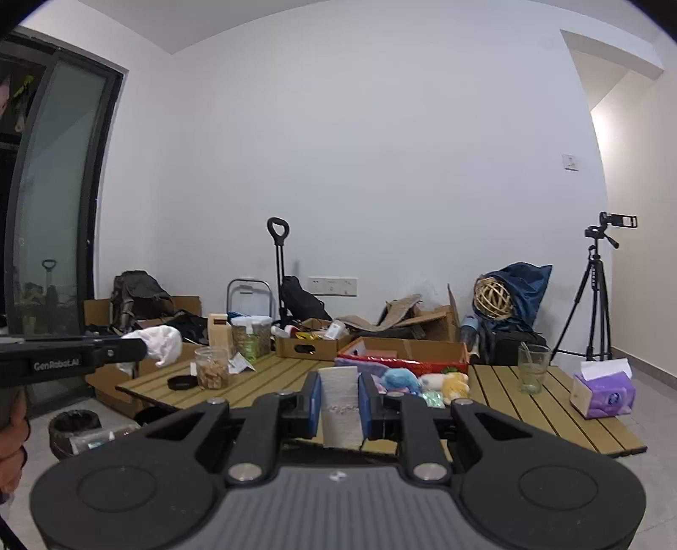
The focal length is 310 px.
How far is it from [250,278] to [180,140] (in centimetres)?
116.5

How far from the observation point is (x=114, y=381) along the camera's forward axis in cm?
132.1

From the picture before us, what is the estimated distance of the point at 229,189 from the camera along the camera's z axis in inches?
67.16

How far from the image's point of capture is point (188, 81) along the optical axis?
67.27 inches

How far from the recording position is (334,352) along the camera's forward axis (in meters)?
0.972

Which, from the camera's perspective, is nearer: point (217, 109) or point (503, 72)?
point (503, 72)

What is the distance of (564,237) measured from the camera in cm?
125.3

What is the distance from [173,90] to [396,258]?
2131mm

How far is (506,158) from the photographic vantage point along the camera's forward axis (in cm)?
129.5

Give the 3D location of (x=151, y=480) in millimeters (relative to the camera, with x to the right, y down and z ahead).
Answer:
(-37, 34, 46)

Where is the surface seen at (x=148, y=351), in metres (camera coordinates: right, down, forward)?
(-0.136, 0.032, 0.192)

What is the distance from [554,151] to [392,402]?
176.9 cm

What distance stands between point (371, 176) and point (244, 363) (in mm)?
1104

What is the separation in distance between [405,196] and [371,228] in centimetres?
23.3

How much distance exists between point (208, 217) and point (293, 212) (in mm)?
570

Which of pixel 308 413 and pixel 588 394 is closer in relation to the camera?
pixel 308 413

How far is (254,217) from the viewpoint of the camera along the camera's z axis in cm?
168.2

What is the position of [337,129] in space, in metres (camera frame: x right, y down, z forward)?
(-0.011, -0.948, 1.507)

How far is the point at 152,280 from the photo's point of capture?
1.767m

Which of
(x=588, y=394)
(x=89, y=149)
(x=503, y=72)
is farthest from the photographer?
(x=89, y=149)

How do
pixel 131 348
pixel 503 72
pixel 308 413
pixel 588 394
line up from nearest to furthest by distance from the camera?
pixel 308 413 < pixel 131 348 < pixel 588 394 < pixel 503 72

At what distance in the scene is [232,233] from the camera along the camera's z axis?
5.667 feet

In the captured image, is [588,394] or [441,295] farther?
[441,295]
